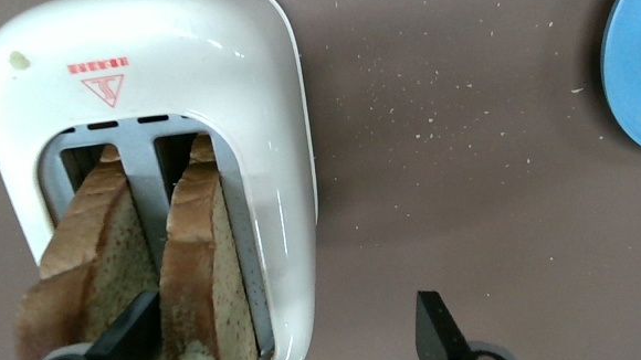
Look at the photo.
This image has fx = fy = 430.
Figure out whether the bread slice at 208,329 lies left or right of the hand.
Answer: left
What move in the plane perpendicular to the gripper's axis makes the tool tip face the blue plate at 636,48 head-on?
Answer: right: 25.4cm, then up: 11.7cm
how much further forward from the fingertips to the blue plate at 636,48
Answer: around 17.3cm
